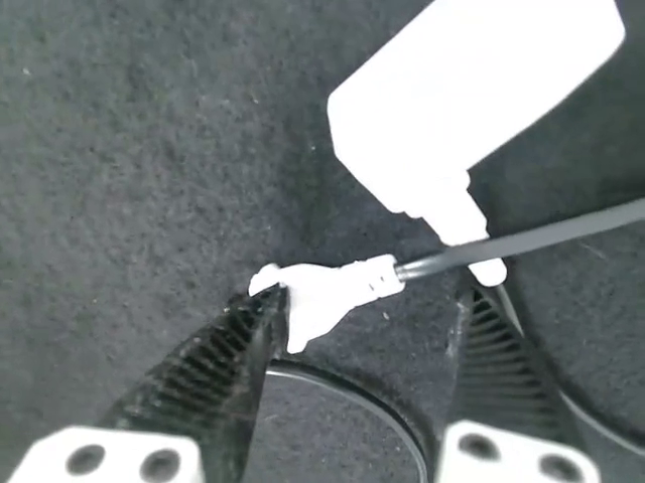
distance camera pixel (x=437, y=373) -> Approx. 140 mm.
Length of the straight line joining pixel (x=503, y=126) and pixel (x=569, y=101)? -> Approx. 33 mm.
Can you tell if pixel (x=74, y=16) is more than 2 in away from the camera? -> Yes.
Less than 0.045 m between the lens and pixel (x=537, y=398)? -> No.
